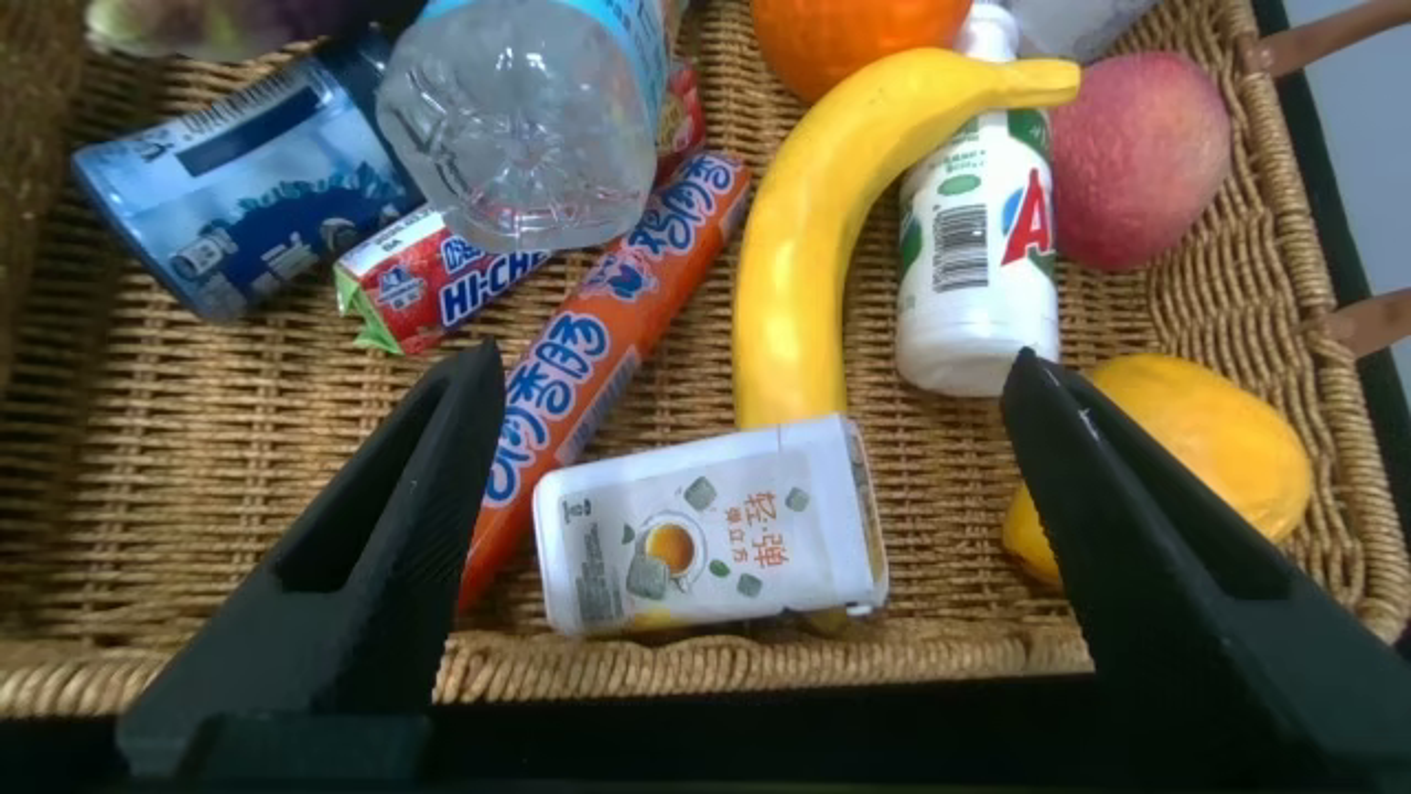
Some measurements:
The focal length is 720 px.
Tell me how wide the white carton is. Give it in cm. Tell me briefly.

My estimate is 4.1 cm.

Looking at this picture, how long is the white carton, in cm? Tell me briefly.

7.9 cm, roughly.

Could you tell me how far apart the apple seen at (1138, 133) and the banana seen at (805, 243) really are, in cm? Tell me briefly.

I get 12.8 cm.

